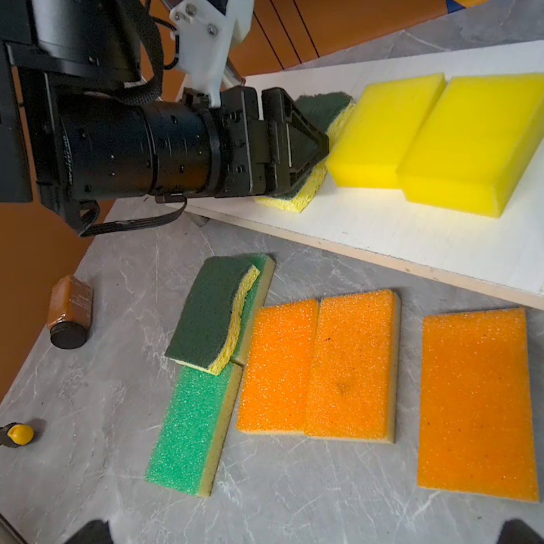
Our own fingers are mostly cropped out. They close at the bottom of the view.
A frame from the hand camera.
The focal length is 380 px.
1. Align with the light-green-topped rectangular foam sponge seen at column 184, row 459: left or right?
left
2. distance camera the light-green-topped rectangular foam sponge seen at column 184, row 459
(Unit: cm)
35.1
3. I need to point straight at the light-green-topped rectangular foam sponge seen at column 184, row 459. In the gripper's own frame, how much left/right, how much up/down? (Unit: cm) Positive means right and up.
[-11.2, -17.6]
